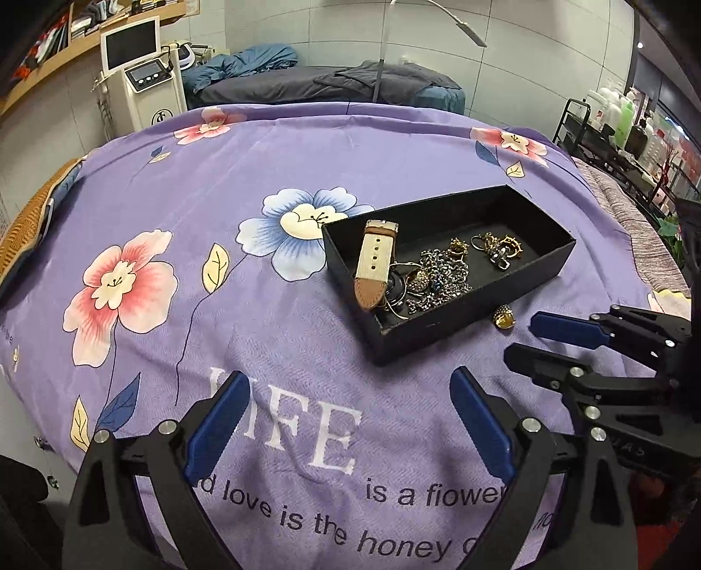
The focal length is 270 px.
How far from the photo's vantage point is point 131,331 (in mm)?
158

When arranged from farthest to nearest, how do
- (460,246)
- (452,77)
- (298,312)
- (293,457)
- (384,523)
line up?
(452,77) → (460,246) → (298,312) → (293,457) → (384,523)

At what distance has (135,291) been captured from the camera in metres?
0.182

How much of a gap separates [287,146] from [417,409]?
393 mm

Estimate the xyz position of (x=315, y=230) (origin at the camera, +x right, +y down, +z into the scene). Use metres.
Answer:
(-0.032, -0.061, 0.241)

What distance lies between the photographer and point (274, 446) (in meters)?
0.125

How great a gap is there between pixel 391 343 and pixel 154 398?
0.156 m

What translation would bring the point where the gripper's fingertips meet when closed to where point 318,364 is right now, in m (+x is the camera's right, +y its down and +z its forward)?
(-0.019, 0.005, 0.025)

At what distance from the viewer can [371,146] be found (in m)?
0.356

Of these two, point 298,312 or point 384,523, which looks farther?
point 298,312

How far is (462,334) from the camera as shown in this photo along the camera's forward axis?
169 millimetres

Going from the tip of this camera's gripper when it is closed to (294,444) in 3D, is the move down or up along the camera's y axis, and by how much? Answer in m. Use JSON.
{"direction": "down", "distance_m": 0.044}

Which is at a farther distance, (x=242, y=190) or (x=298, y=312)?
(x=242, y=190)

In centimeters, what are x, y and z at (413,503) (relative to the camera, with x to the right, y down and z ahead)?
(3.3, 10.8, 10.8)

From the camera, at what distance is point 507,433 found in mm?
66

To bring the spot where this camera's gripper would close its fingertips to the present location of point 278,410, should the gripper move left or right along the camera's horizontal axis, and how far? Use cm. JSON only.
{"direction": "left", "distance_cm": 3.9}

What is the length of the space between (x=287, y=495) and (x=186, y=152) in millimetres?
517

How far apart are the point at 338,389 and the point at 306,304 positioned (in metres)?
0.066

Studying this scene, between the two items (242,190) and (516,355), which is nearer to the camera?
(516,355)

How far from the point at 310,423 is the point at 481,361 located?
11.2cm

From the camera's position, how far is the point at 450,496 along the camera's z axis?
0.354 ft

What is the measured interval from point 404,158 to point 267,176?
188 millimetres

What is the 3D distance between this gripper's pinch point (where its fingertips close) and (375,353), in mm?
27

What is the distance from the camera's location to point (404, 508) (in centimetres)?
10.6

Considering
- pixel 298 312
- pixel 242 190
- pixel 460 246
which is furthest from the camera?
pixel 242 190

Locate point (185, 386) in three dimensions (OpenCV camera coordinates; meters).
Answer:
(-0.105, 0.058, 0.141)

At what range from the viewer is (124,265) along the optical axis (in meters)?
0.201
